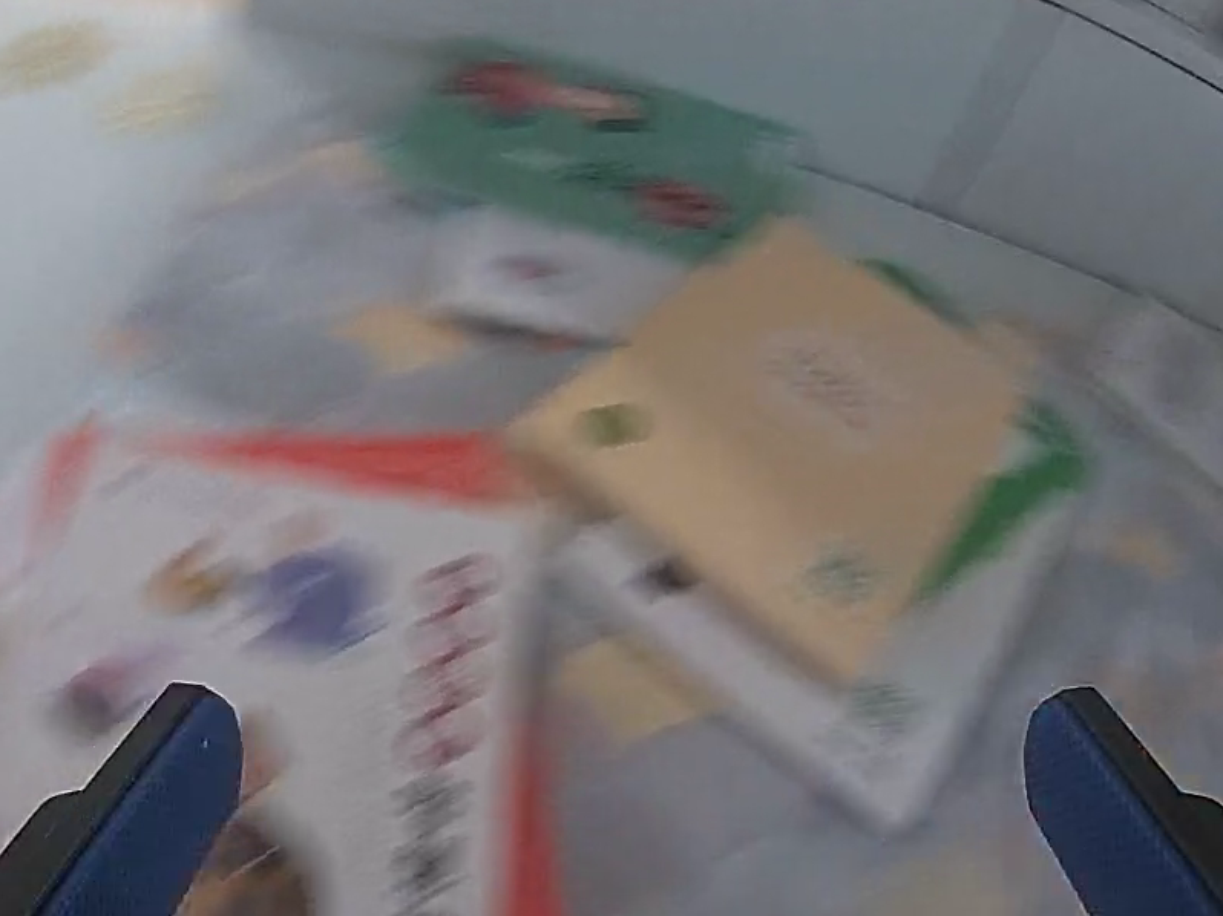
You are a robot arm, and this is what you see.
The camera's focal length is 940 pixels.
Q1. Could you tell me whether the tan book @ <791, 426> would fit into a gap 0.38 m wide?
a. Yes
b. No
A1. a

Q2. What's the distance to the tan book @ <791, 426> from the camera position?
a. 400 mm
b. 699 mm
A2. a

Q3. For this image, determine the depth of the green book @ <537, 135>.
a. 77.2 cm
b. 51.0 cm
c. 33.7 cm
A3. b

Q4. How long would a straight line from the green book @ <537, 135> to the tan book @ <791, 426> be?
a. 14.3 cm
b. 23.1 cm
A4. b

